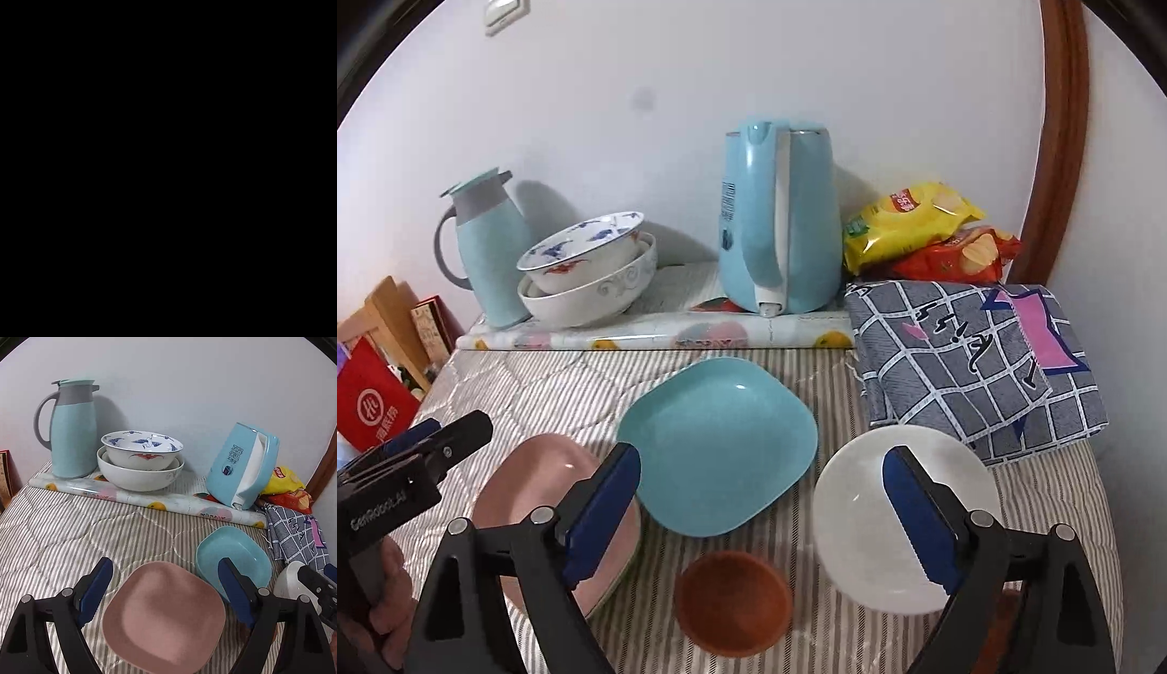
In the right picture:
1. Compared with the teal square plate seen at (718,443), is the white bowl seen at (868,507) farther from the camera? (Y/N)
N
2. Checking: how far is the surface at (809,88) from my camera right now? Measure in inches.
Around 13.1 inches.
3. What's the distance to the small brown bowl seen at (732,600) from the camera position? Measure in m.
The depth is 0.168 metres.
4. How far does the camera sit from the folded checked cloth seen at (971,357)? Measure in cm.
It's roughly 25.7 centimetres from the lens.
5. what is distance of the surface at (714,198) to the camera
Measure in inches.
The camera is 17.5 inches from the surface at (714,198).
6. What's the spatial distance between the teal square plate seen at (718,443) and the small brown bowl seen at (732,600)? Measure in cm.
Roughly 12.8 centimetres.
